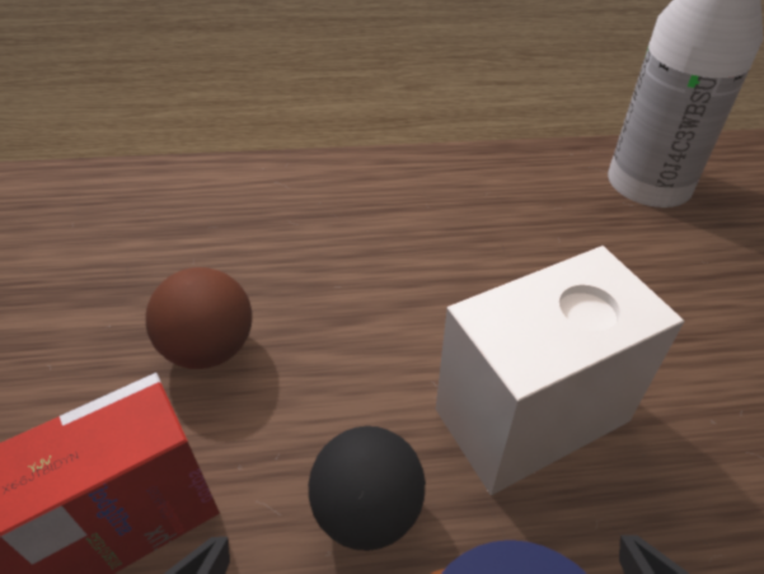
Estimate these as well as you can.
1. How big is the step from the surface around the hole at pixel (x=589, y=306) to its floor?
0.005 m
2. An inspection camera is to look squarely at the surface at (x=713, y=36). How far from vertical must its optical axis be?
64 degrees
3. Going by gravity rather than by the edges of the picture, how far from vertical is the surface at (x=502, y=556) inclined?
90 degrees
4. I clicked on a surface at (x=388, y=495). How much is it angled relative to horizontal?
39 degrees
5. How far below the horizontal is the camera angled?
47 degrees
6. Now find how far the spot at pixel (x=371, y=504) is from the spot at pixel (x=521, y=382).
0.064 m
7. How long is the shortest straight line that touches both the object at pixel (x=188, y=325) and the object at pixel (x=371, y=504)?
0.066 m
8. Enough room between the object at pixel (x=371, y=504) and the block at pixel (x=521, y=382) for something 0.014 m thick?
Yep
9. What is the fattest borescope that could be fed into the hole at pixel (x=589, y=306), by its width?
0.022 m
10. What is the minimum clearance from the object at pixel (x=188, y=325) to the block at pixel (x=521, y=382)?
0.088 m
